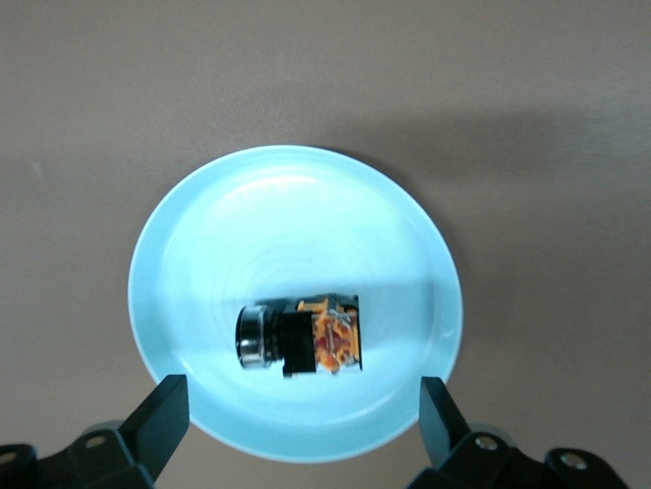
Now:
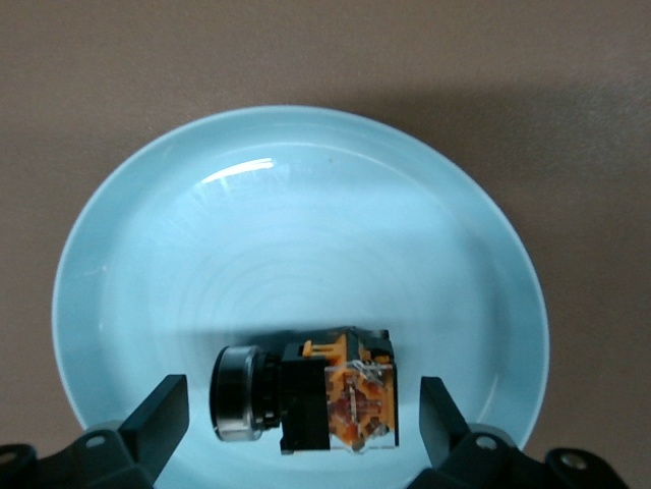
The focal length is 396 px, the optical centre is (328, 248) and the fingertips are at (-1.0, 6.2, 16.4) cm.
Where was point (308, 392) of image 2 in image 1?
[300, 333]
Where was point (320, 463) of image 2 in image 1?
[310, 382]
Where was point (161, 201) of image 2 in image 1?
[202, 206]
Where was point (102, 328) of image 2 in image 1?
[160, 295]
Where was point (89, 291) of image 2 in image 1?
[151, 271]
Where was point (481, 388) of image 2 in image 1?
[421, 332]
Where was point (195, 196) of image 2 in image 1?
[225, 203]
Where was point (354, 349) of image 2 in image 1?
[333, 306]
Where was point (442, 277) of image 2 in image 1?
[393, 257]
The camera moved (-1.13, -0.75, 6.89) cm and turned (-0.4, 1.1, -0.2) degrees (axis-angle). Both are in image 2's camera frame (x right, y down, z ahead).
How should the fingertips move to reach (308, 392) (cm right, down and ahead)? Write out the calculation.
Same point in image 1: (300, 333)
Lens distortion: small
With the camera's turn undone = (300, 333) rotated by (0.4, -1.1, 0.2) degrees = (292, 330)
Disparity in y = 330 - 392 = -62 px
Pixels from centre = 330 - 248 = 82 px
Depth = (focal length * move down - pixels from centre * move ahead) / disparity = (396 * (-0.75) - 82 * 6.89) / (-62) = (-297 - 564.98) / (-62) = -861.98 / (-62) = 13.9 cm
Right of the camera = (x - centre x) * depth / focal length = (308 - 328) * 13.9 / 396 = -0.7 cm
Down from the camera = (y - centre y) * depth / focal length = (392 - 248) * 13.9 / 396 = 5.1 cm
From the fingertips = (right, down, depth) - fingertips = (-0.7, 5.1, 13.9) - (-1.0, 6.2, 16.4) = (0.3, -1.1, -2.5) cm
If I closed now, would that point be between the fingertips? maybe
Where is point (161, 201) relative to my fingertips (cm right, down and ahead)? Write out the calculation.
Same point in image 1: (202, 206)
Lens distortion: small
With the camera's turn undone = (202, 206) rotated by (0.4, -1.1, 0.2) degrees = (194, 202)
Disparity in x = 194 - 161 = 33 px
Pixels from centre = 194 - 328 = -134 px
Depth = (focal length * move right - pixels from centre * move ahead) / disparity = (396 * (-1.13) - (-134) * 6.89) / 33 = (-447.48 - (-923.26)) / 33 = 475.78 / 33 = 14.4 cm
Right of the camera = (x - centre x) * depth / focal length = (161 - 328) * 14.4 / 396 = -6.1 cm
Down from the camera = (y - centre y) * depth / focal length = (201 - 248) * 14.4 / 396 = -1.7 cm
From the fingertips = (right, down, depth) - fingertips = (-6.1, -1.7, 14.4) - (-1.0, 6.2, 16.4) = (-5.1, -7.9, -2.0) cm
If I closed now, would that point be between the fingertips? no
